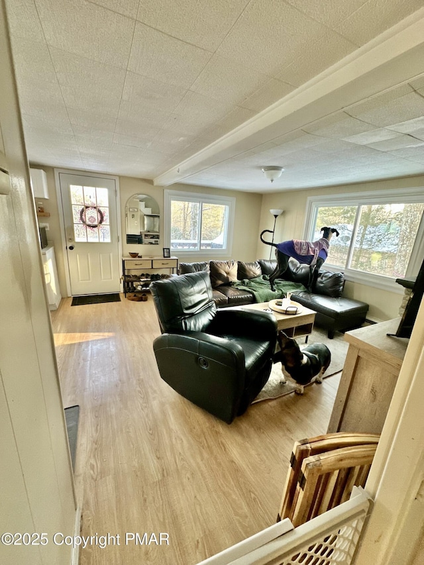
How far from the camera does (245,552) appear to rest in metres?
0.51

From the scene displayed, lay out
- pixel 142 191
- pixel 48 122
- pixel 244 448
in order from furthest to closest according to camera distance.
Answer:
pixel 142 191
pixel 48 122
pixel 244 448

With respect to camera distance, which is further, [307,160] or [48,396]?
[307,160]

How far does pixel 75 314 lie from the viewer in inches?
137

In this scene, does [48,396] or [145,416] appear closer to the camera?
[48,396]

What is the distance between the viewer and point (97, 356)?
2.48 m

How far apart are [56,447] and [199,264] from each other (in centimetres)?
303

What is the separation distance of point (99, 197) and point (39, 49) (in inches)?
130

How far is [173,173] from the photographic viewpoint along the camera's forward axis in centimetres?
340

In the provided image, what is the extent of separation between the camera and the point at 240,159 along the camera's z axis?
269 centimetres

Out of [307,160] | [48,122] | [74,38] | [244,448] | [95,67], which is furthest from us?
[307,160]

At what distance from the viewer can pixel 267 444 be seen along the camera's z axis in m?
1.57

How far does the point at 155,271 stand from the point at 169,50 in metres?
3.99

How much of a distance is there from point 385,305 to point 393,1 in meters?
3.56

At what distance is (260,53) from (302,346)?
276 cm

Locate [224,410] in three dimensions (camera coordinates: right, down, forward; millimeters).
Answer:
(93, 917, 1626)

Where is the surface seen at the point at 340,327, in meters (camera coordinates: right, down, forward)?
(1.80, 0.63, 3.17)

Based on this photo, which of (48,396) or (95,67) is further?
(95,67)

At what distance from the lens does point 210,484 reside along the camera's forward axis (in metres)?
1.32

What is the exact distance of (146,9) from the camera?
2.80 feet

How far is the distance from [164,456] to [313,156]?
118 inches

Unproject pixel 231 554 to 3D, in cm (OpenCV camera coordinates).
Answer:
(4, 60, 50)

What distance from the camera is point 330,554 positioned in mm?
644
